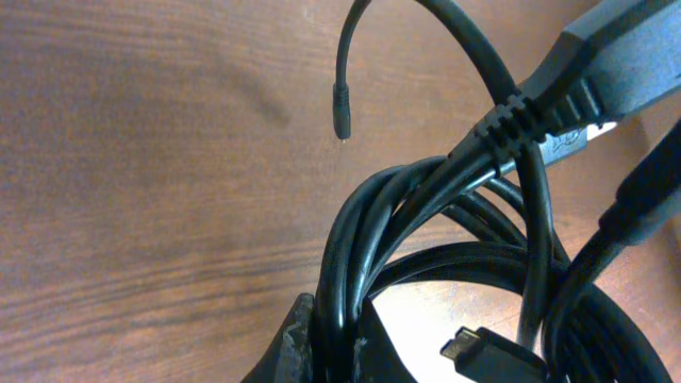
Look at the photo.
Next: pixel column 262, row 201 or pixel column 557, row 80, which is closer to the camera? Tell me briefly. Answer: Pixel column 557, row 80.
What's the z-distance of pixel column 305, row 318 from the camera? (in inches) Tell me briefly. Answer: I'd estimate 3.1 inches.
Between pixel column 39, row 85 and pixel column 436, row 152, which is at greater depth? Tell me briefly. Answer: Pixel column 436, row 152, it's more distant.
Of pixel column 48, row 223 and pixel column 497, row 259, which has the smaller depth? Tell me briefly. Answer: Pixel column 497, row 259 is the nearer one.
